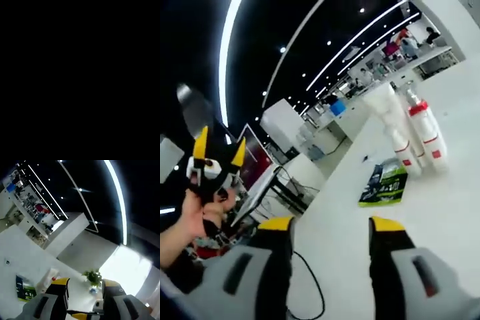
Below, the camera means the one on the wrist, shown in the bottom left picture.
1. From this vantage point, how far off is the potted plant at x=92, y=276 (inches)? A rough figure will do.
About 41 in.
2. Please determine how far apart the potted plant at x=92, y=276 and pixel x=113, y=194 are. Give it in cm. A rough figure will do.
About 215 cm.
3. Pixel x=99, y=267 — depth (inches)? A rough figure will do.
About 93 in.
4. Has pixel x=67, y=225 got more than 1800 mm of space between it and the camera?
Yes.
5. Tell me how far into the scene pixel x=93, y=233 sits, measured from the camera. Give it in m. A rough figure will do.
About 3.67 m.
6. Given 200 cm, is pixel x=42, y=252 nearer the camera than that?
Yes.
